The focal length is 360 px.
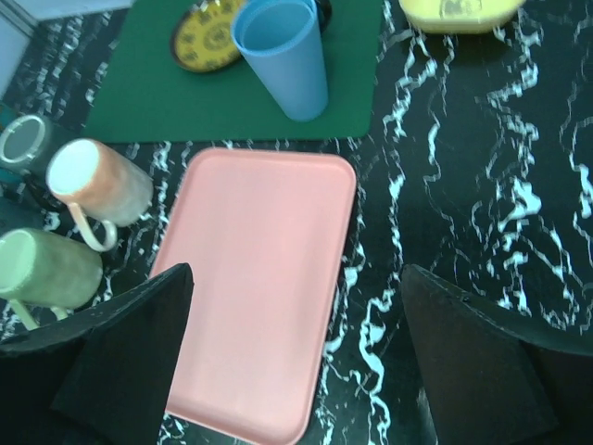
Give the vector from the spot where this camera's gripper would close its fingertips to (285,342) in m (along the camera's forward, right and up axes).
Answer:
(0.220, -0.013, -0.099)

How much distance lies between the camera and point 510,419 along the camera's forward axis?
7.3cm

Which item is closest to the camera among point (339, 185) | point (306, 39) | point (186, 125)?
point (306, 39)

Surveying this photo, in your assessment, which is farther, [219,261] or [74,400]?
[219,261]

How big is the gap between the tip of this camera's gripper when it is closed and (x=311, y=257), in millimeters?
243

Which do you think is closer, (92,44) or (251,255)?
(251,255)

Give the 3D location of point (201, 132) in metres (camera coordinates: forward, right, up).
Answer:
(0.497, -0.135, 0.130)

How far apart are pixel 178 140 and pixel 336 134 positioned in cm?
22.4

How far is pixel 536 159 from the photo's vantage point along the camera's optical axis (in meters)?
0.36

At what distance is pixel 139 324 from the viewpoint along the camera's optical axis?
10.1cm

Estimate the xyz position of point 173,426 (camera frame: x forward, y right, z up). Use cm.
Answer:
(37.4, -13.2, -20.9)

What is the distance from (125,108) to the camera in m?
0.56

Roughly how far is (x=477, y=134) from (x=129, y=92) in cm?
50.6

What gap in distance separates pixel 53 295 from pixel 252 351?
0.24 metres

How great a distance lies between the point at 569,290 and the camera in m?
0.32

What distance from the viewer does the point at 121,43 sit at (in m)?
0.61

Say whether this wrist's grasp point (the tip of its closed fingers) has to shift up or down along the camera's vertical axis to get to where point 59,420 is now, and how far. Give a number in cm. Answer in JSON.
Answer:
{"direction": "down", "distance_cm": 1.8}

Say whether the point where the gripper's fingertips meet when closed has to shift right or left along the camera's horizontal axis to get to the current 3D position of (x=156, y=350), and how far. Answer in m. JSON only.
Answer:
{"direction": "left", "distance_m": 0.043}

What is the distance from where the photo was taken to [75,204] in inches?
16.16

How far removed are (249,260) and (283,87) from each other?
19.3cm

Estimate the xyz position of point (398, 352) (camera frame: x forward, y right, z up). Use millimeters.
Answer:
(340, 93, -119)

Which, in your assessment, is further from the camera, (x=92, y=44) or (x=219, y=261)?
(x=92, y=44)

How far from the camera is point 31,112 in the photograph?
620 mm

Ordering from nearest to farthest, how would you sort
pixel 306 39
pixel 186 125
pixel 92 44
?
pixel 306 39 < pixel 186 125 < pixel 92 44

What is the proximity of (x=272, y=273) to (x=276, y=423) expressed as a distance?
147 millimetres

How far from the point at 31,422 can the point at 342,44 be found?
1.679 ft

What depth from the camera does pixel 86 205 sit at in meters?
0.42
